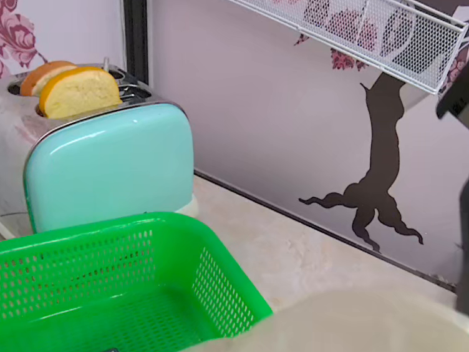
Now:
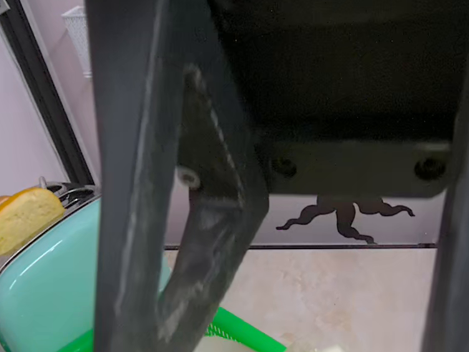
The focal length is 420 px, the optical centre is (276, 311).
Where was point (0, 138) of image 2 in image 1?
[78, 0]
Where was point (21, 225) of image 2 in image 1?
[78, 98]
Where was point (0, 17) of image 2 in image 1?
out of view
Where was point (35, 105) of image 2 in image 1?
out of view
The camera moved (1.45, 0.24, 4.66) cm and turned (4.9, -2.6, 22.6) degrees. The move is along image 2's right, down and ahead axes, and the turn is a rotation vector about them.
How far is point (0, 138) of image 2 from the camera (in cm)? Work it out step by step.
Match in image 1: (78, 0)
Lens distortion: small, but non-square pixels can throw off triangulation
Estimated depth ≈ 68.1 cm
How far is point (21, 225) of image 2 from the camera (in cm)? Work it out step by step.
Match in image 1: (78, 98)
Lens distortion: small, but non-square pixels can throw off triangulation
Estimated depth ≈ 48.7 cm
